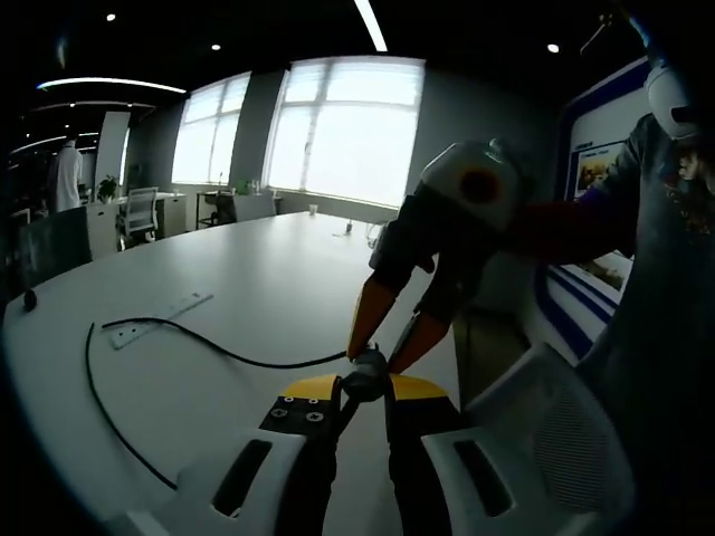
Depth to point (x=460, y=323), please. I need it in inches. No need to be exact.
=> about 87 in
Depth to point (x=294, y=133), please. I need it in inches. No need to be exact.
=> about 99 in
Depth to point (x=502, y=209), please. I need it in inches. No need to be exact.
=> about 6 in
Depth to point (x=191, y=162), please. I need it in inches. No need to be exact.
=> about 125 in
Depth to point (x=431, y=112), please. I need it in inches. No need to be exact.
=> about 77 in
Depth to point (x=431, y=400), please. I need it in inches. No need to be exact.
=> about 3 in
